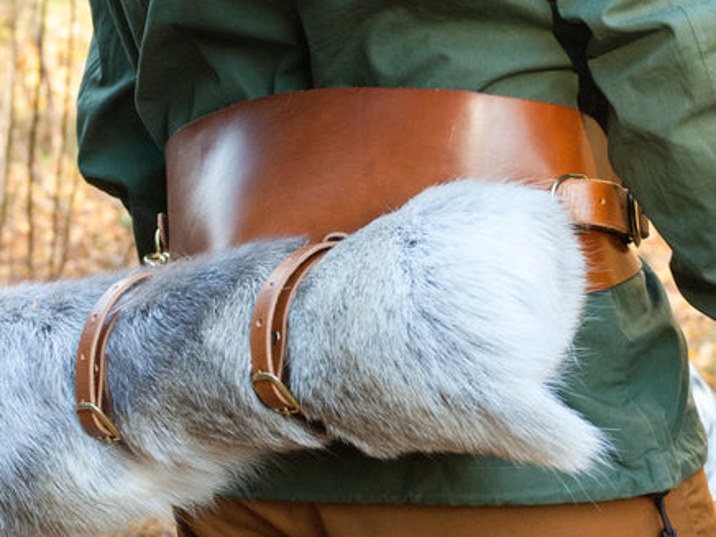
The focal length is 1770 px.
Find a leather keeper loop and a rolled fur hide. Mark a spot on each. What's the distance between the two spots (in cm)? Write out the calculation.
Leather keeper loop: at (278, 325), depth ≈ 117.4 cm
Rolled fur hide: at (188, 388), depth ≈ 122.3 cm
Offset across the image ≈ 7.6 cm
Depth offset = 122.3 - 117.4 = 4.9 cm
Total distance = √(offset across the image² + depth offset²) = √(7.6² + 4.9²) = 9.0 cm
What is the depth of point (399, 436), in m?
1.153
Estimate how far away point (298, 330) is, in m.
1.166
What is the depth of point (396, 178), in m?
1.244
